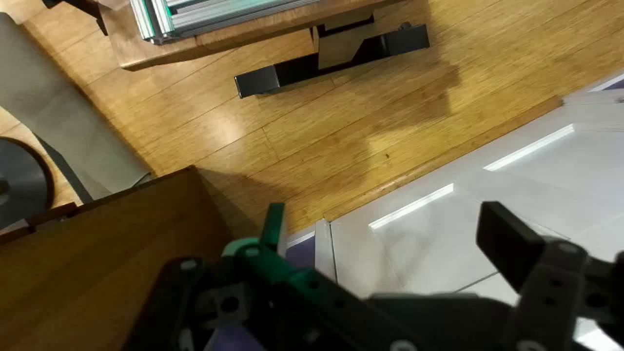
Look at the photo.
viewer distance to pixel (353, 51): 999 mm
distance from pixel (154, 68) to pixel (516, 111): 1386 mm
pixel (589, 136) distance to camera: 1000 mm
pixel (331, 245) or pixel (362, 316) in front: pixel (362, 316)
pixel (353, 51) / pixel (263, 83) distance: 353 mm
estimated 3D distance, pixel (589, 136) to pixel (362, 316): 1201 mm
measured depth of pixel (263, 83): 1212 mm
